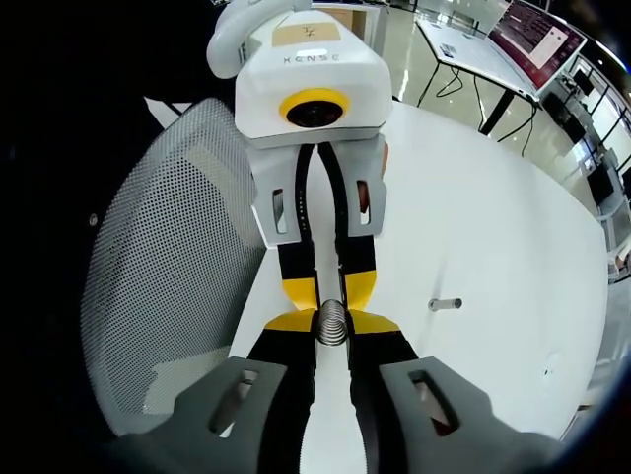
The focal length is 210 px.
the depth at pixel (251, 245)?

~10.5 inches

What's the distance from my viewpoint to pixel (458, 253)?

~9.9 inches

Depth estimate for pixel (459, 127), please.

~14.0 inches

I'd like the distance from the camera to pixel (440, 302).

~8.3 inches

From the camera, how far is pixel (426, 172)?

~12.1 inches

How much distance separates the camera from pixel (433, 307)?

~8.7 inches

the camera and pixel (313, 225) less than 23 inches apart? (Y/N)

Y

How far does pixel (433, 307) sit from pixel (313, 225)?

~7.5 inches

